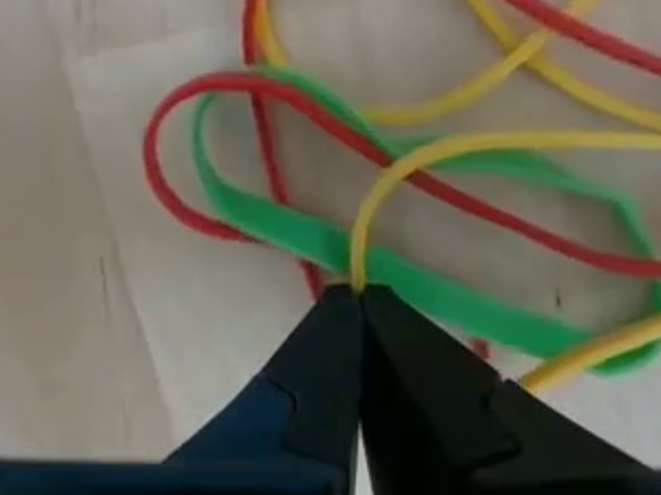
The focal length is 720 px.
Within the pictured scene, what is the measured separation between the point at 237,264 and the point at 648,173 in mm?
63

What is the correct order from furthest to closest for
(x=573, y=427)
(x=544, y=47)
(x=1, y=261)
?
1. (x=1, y=261)
2. (x=544, y=47)
3. (x=573, y=427)

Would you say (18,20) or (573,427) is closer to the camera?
(573,427)

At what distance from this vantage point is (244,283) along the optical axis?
0.117 meters

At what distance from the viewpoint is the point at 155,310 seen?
4.77 inches

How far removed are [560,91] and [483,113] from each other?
0.011 metres

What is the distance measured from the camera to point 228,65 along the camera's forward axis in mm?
105

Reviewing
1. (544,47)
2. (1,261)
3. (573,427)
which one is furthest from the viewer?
(1,261)

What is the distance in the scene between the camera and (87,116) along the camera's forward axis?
0.111 meters

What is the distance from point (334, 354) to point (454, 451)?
2.1 centimetres

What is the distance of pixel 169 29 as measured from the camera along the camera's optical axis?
10.5 centimetres

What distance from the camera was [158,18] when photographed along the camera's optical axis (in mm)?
104

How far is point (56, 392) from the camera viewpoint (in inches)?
5.10

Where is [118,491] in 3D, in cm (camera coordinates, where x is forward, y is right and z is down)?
(3.5, -1.0, 1.2)

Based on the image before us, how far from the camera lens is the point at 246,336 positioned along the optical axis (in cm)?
12.0

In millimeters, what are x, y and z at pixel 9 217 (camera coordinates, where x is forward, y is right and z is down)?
(119, -55, -5)

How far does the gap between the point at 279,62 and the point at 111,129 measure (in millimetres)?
30

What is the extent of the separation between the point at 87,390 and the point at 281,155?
0.188 feet

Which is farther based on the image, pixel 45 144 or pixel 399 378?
pixel 45 144

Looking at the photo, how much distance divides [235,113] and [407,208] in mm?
30

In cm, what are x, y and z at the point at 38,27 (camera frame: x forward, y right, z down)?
(10.7, -4.6, -3.4)

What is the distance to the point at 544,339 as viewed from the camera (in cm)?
10.9

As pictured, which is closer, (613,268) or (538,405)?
(538,405)
